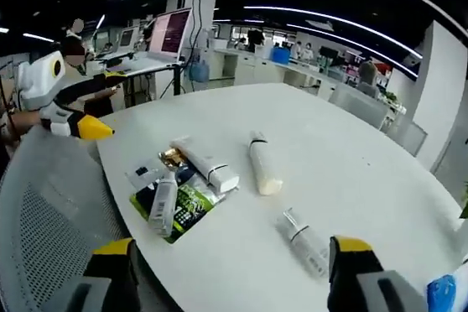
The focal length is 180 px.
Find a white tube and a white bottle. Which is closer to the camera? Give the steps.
White tube: at (215, 170), depth ≈ 29.7 cm
White bottle: at (163, 208), depth ≈ 21.5 cm
Depths: 21.5 < 29.7
Closer to the camera: white bottle
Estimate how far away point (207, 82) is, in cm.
344.7
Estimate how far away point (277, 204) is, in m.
0.294
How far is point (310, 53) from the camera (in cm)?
443.8
